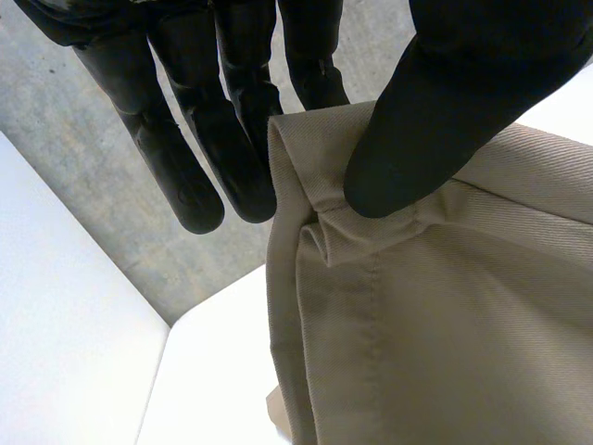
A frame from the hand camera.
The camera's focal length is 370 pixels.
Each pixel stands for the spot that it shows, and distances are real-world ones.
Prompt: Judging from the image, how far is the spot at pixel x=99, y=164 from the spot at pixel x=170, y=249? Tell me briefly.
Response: About 19.5cm.

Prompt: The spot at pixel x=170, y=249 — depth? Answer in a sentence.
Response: Its depth is about 69.2cm.

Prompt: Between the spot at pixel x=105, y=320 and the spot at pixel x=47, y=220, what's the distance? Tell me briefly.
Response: Roughly 18.6cm.

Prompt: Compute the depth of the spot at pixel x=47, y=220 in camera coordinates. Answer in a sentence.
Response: That's 57.6cm.

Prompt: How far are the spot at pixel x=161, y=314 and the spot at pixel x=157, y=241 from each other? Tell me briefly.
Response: Approximately 15.4cm.

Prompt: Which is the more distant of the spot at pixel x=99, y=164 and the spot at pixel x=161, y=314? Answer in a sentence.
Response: The spot at pixel x=161, y=314 is further away.

